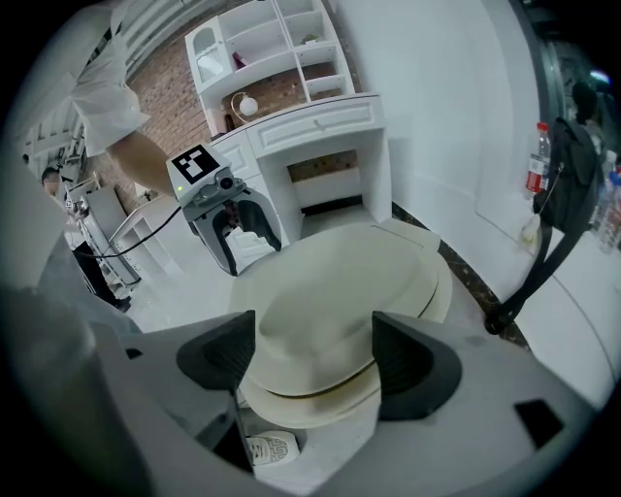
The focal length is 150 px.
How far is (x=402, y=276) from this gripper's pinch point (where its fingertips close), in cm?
8.8

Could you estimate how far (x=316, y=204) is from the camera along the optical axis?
1425 mm

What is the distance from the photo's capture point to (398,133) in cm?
68.4

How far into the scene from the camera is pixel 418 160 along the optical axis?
600 millimetres

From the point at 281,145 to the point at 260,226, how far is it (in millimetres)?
555

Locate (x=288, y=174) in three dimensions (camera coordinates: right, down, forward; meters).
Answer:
(-0.203, -0.600, 1.222)

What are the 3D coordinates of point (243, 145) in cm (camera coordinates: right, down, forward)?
(-32.9, -46.6, 59.3)

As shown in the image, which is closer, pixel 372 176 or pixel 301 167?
pixel 372 176

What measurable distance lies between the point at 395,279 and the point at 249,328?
115 millimetres

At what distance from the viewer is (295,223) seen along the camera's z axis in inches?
44.31

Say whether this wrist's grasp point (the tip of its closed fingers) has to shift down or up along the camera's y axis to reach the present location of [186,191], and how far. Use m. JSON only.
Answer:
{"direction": "up", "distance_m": 0.120}

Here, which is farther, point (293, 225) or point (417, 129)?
point (293, 225)

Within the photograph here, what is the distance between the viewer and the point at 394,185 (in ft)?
3.114

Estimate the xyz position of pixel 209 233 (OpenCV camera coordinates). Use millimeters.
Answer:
(-139, -12, 176)

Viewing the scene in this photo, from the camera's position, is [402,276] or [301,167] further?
[301,167]

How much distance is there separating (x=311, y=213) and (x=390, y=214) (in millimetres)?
821

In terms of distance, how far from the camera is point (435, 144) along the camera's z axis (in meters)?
0.444

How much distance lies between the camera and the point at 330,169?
127.2 cm

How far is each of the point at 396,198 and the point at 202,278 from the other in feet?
5.603

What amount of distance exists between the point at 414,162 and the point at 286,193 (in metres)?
0.847

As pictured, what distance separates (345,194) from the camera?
4.466 feet

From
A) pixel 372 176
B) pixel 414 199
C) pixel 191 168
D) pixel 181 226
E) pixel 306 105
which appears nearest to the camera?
pixel 191 168

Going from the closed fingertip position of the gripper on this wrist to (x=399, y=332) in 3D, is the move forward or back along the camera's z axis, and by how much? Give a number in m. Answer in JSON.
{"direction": "back", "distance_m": 0.051}

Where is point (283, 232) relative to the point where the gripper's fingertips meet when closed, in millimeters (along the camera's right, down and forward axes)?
(-159, -112, 758)

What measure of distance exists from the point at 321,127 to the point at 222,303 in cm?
111.2

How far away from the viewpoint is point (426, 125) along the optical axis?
0.444 metres

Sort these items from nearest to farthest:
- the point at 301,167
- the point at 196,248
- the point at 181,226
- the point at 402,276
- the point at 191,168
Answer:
the point at 402,276
the point at 191,168
the point at 301,167
the point at 181,226
the point at 196,248
